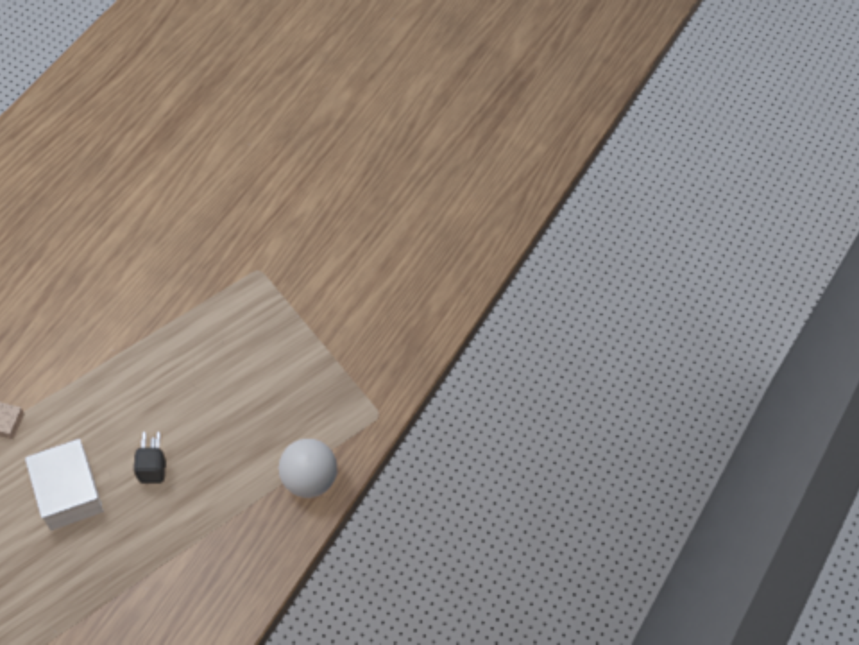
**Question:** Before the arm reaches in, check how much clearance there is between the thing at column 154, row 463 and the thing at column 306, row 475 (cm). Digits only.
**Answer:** 10

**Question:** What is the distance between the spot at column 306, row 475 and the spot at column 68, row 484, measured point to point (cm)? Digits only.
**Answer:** 21

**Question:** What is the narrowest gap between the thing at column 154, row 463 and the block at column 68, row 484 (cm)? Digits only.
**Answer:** 4

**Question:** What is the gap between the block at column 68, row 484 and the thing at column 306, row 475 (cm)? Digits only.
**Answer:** 16

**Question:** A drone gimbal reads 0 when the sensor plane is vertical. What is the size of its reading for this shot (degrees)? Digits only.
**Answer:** 60

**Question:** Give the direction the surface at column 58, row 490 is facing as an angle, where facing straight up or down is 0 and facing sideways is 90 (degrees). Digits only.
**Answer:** 0

